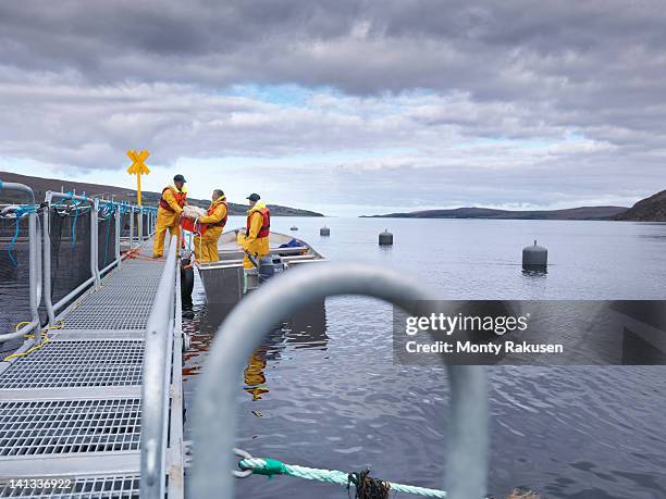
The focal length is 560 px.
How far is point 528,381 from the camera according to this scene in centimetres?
1173

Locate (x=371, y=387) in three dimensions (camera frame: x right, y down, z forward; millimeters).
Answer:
(756, 2703, 10922)

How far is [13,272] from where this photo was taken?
29.3 m

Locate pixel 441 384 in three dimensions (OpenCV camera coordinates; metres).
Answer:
(2.16, 2.70, 11.16)

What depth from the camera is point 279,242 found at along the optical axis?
2389cm

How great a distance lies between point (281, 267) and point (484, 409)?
12.1 metres

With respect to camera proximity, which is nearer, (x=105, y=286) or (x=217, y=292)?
(x=105, y=286)

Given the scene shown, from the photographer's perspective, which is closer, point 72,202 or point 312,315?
point 72,202

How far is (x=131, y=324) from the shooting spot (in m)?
7.70

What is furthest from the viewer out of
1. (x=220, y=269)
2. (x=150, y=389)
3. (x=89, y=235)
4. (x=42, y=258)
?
(x=220, y=269)

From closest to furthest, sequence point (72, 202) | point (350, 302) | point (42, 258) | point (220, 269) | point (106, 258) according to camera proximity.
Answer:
point (42, 258) → point (72, 202) → point (106, 258) → point (220, 269) → point (350, 302)

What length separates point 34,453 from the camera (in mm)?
4074

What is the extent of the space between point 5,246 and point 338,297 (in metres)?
40.7

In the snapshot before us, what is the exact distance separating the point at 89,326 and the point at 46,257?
110cm

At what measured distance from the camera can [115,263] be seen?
13836 millimetres

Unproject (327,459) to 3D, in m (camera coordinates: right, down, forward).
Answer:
(-0.08, 2.91, 7.73)

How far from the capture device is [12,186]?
6199mm

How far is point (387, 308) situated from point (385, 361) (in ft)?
25.6

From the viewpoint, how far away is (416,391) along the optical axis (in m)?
10.7

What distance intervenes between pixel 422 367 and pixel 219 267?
6183mm

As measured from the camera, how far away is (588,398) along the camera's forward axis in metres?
10.8

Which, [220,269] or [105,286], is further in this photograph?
[220,269]

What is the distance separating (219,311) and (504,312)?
1597cm
